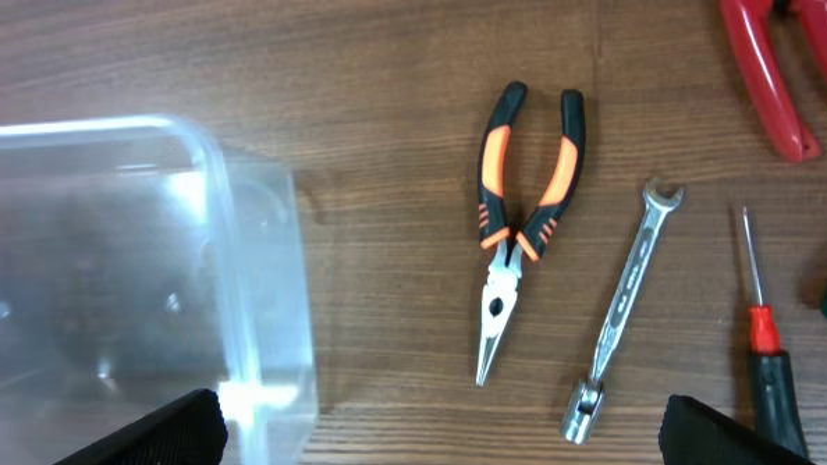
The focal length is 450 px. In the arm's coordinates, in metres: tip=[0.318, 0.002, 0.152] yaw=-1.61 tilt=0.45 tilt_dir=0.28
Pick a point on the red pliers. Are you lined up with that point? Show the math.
Red pliers: pixel (822, 29)
Spot straight below the gripper: (484, 311)
Gap right in the picture ≈ 0.163 m
Gap up in the picture ≈ 0.140 m
Picture right, in the arm's axes = (cos(yaw), sin(yaw)) = (cos(-1.61), sin(-1.61)) = (-0.039, -0.999)
Picture up, in the arm's axes = (-sin(yaw), cos(yaw)) = (0.999, -0.039)
Move = gap right × picture right + gap up × picture up = 0.163 × (-0.039, -0.999) + 0.140 × (0.999, -0.039) = (0.134, -0.168) m
Target = tip + move = (0.318, 0.002) + (0.134, -0.168) = (0.452, -0.166) m
Length of the move = √(0.134² + (-0.168)²) = 0.215 m
Lined up (within 0.02 m)? 0.215 ≥ 0.02, so no
